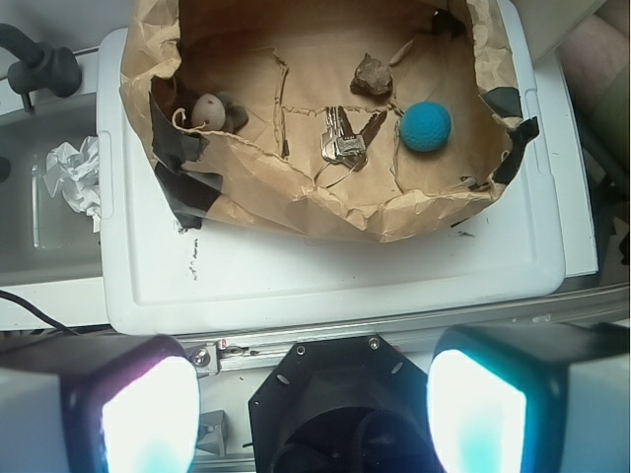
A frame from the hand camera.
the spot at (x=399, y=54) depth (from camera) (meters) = 0.281
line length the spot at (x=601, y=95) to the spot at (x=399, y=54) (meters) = 0.361
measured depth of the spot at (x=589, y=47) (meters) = 0.391
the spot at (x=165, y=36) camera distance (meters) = 0.181
